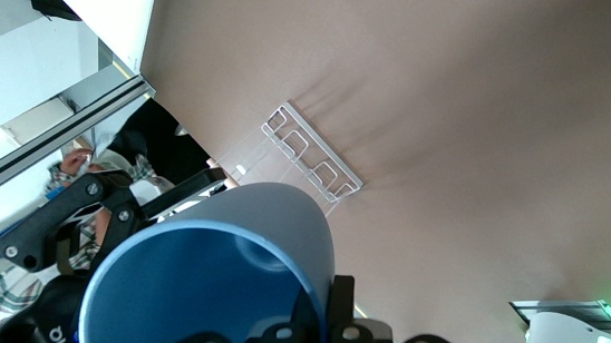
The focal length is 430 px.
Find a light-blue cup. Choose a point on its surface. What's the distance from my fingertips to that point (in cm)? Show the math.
Where the fingertips would meet: at (331, 301), depth ≈ 16.4 cm
Light-blue cup: at (224, 267), depth ≈ 21.3 cm
Ahead = object depth − fingertip depth = 21.3 − 16.4 = 4.9 cm
Right of the fingertips ≈ -5.6 cm
Down from the fingertips ≈ 0.2 cm
Total distance = √(ahead² + right² + down²) = √(4.9² + (-5.6)² + 0.2²) = 7.4 cm
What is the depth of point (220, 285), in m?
0.205
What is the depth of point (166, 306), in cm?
17.3
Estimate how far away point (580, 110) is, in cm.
51.4
